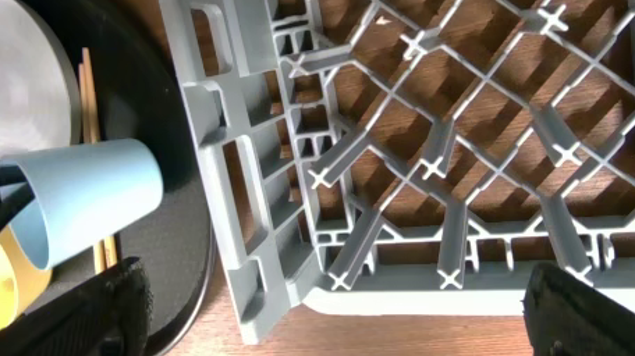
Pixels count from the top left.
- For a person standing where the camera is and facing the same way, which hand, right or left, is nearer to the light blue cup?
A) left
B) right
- A
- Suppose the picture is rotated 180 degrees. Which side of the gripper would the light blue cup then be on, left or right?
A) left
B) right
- B
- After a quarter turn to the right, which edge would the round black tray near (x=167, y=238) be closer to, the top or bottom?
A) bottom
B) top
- B
